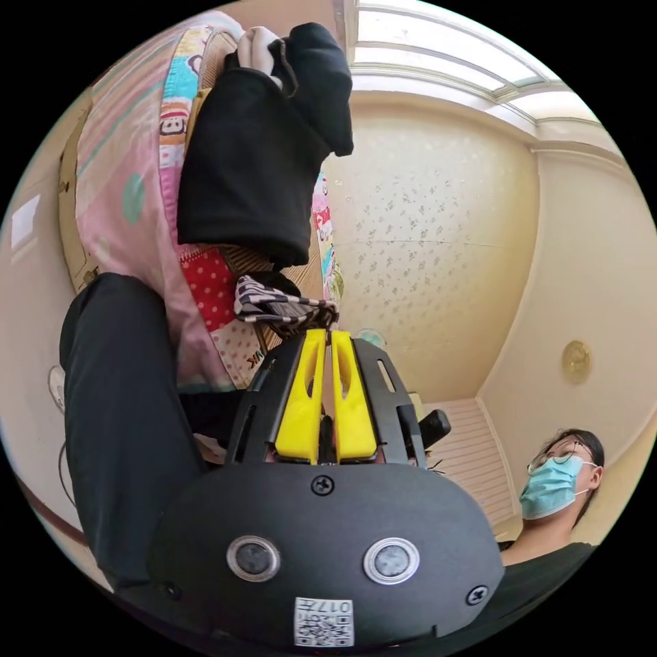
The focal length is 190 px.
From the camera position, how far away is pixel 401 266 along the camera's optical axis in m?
2.20

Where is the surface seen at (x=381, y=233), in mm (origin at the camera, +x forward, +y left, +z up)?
(2004, -564, 1175)

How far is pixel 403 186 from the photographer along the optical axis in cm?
168.7

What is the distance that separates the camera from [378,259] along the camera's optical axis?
2.17 m

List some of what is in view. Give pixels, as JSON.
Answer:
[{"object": "masked person", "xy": [557, 479]}]

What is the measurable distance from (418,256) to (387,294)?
2.065 feet

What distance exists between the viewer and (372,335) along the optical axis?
7.848 ft

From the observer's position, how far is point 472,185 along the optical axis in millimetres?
1524

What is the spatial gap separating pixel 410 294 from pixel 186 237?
99.38 inches

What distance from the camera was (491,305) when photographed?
2.36m

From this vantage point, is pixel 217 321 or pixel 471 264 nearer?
pixel 217 321

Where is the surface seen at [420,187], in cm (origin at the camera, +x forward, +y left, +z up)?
(166.5, -99.4, 167.8)

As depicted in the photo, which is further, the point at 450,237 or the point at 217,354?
the point at 450,237

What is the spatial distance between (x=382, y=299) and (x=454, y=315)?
45.45 inches

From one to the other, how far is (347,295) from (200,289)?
2.20 metres

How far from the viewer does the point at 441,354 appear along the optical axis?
114.57 inches

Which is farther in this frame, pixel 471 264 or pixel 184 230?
pixel 471 264

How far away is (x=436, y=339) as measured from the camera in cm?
275.9
